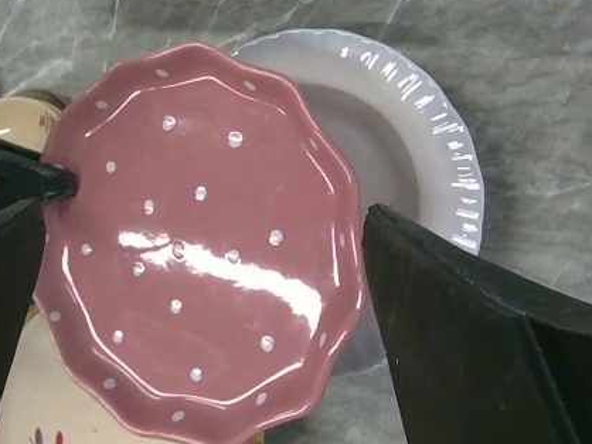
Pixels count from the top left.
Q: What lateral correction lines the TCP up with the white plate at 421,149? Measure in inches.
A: 4.1 in to the right.
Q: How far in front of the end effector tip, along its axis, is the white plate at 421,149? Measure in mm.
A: 93 mm.
